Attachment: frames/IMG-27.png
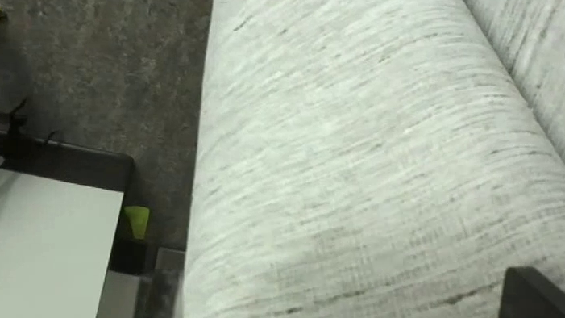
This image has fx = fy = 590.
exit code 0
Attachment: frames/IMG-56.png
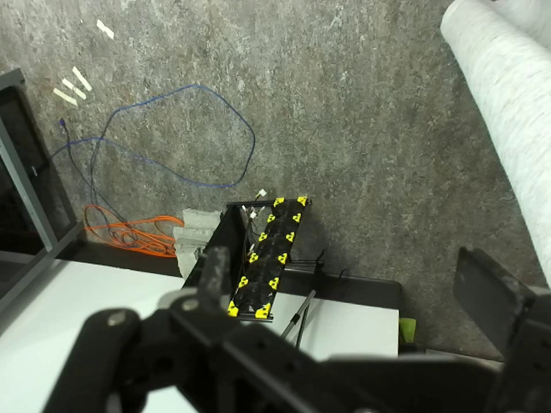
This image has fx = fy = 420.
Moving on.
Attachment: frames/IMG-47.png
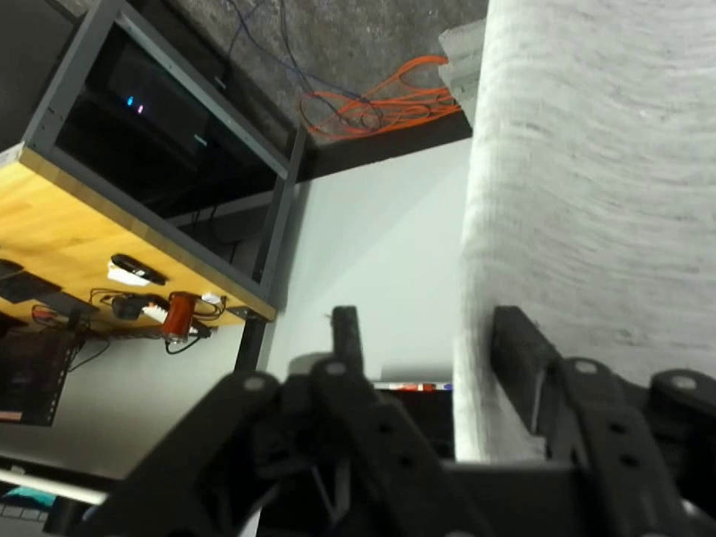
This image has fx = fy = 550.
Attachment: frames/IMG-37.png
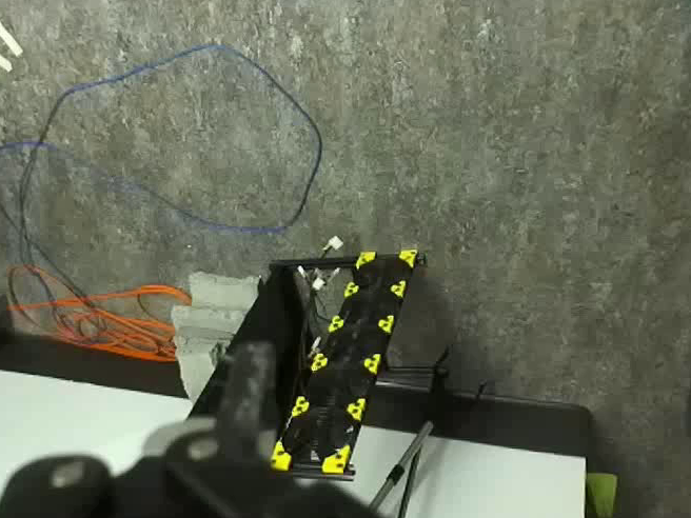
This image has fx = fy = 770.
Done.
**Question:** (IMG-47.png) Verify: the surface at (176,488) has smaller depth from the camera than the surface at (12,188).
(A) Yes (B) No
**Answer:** (A)

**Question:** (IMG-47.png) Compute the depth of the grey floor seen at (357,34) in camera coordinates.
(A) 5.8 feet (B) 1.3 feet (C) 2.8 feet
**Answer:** (A)

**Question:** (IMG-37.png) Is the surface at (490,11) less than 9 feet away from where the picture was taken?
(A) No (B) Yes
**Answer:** (B)

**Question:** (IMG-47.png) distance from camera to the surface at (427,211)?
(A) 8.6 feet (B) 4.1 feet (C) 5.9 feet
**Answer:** (C)

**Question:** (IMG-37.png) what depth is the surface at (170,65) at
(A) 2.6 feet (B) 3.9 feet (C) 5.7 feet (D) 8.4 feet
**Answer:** (C)

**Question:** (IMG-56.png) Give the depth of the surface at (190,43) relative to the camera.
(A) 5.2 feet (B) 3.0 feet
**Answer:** (A)

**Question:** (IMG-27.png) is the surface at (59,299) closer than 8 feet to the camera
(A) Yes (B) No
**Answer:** (A)

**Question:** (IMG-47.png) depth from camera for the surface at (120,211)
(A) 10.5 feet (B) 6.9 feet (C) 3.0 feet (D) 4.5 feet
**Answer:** (D)

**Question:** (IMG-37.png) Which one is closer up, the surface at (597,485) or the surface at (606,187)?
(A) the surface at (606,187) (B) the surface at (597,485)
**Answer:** (A)

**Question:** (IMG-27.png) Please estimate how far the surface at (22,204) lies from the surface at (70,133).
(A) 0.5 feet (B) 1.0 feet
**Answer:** (B)

